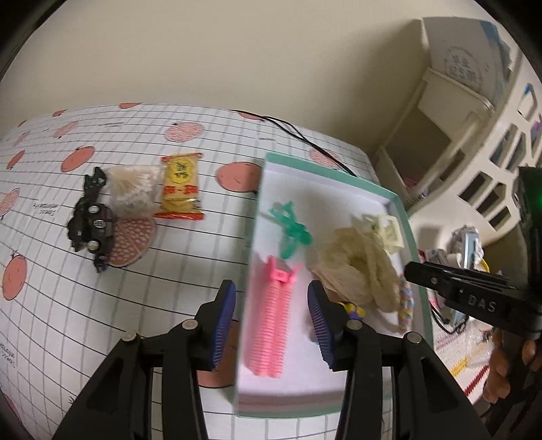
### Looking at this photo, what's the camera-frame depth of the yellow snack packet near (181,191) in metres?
Somewhere near 0.205 m.

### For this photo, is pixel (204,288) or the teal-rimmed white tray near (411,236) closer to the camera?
Pixel (204,288) is closer to the camera.

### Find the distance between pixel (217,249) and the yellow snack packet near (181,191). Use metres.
Around 0.075 m.

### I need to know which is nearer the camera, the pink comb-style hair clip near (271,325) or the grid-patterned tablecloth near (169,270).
The pink comb-style hair clip is nearer the lens.

